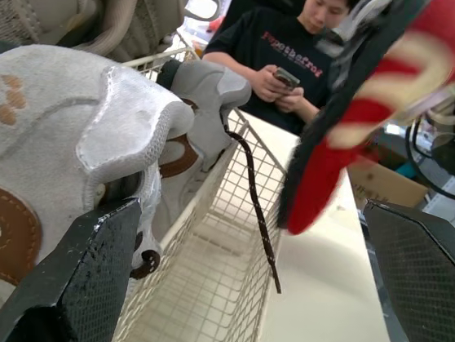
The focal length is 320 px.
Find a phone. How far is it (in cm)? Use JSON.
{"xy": [284, 77], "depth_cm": 97.3}
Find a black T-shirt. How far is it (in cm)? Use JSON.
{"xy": [287, 54], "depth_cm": 114.4}
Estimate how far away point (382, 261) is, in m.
0.089
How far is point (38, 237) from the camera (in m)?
0.094
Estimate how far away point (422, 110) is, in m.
0.180
